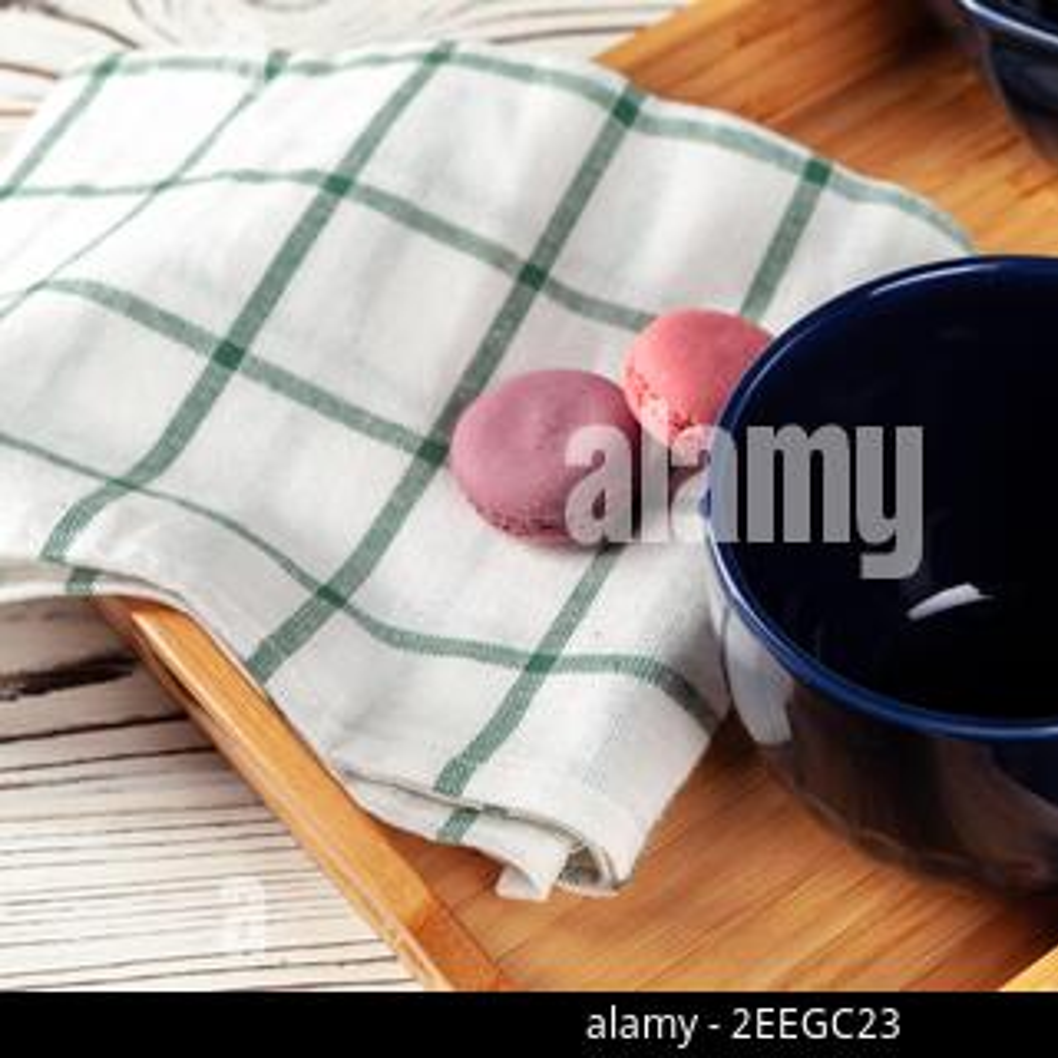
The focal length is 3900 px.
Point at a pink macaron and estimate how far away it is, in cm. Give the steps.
Position in the image: (537, 447)
Endpoints: (477, 510), (606, 378)
Size in pixels = sqrt((606 - 477)^2 + (510 - 378)^2) = 185 px
Actual size: about 3.9 cm
Depth = focal length * actual size / size in pixels = 3900 * 3.9 / 185 = 82.2 cm
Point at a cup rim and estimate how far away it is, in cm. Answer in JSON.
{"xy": [1013, 725], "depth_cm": 70.4}
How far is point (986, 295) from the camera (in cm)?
78.2
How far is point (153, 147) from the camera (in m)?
0.895
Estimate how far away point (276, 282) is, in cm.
84.9
